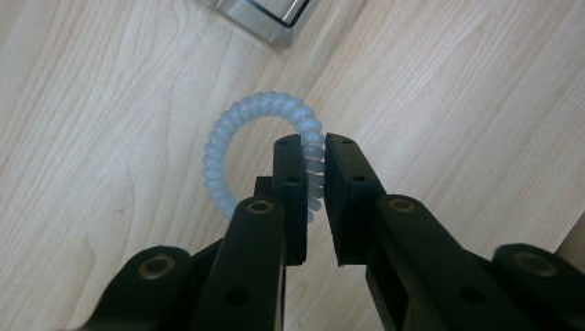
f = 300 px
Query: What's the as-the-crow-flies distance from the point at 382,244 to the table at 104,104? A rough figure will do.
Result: 183 mm
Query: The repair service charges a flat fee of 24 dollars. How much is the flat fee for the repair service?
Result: The flat fee is 24 dollars.
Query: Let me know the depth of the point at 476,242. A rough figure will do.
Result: 190 mm
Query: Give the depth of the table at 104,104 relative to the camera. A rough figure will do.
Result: 180 mm
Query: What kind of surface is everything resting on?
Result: A light wood-grain surface
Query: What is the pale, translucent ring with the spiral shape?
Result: It looks like a coiled plastic hair tie.
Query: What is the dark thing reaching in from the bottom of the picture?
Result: A black two-fingered gripper
